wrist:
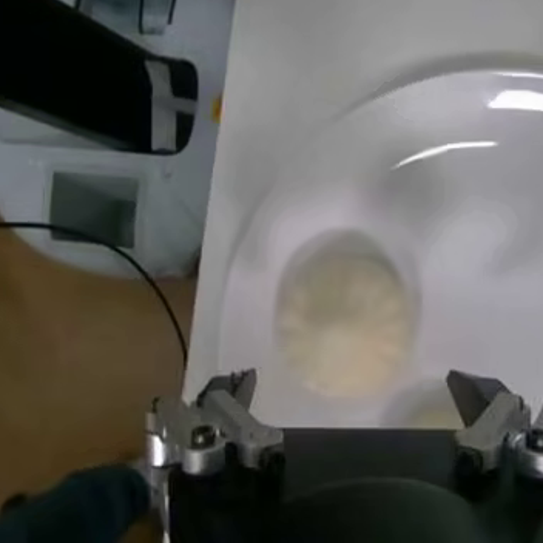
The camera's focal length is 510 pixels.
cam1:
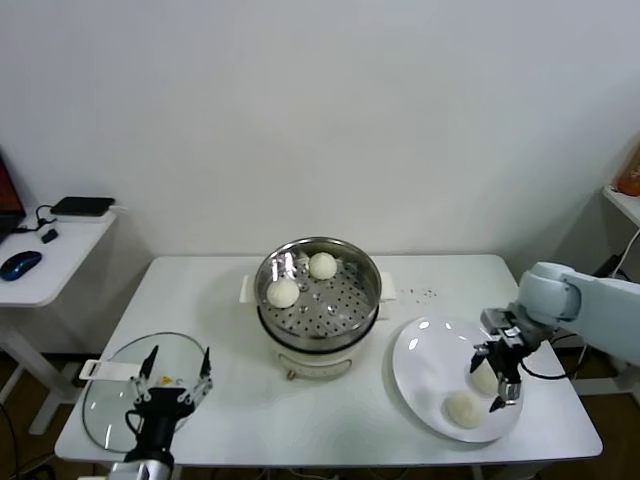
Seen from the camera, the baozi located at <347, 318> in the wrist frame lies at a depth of 311 mm.
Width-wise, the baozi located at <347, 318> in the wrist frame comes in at 85 mm.
